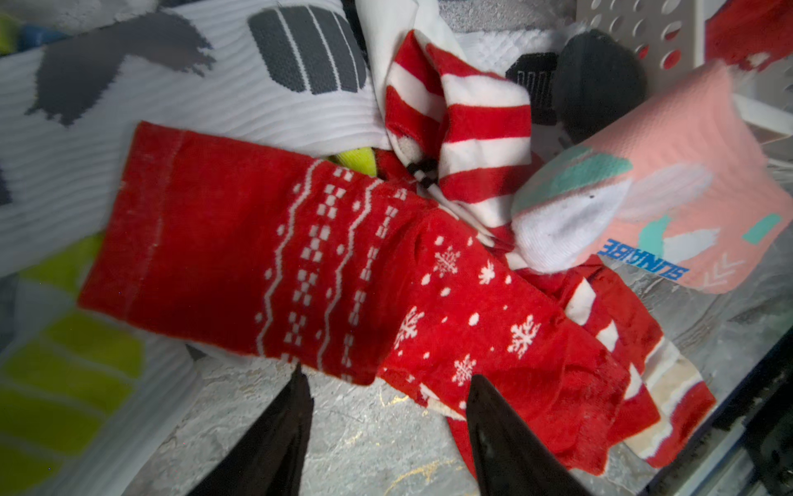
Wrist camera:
Operator: Give the two-axis move, ignoring depth, that centers the gripper on the red patterned sock at (x=257, y=258).
Robot: Left 2.1 inches, up 1.1 inches
Operator: What's the remaining forward stroke to the red patterned sock at (x=257, y=258)?
Robot: 1.4 inches
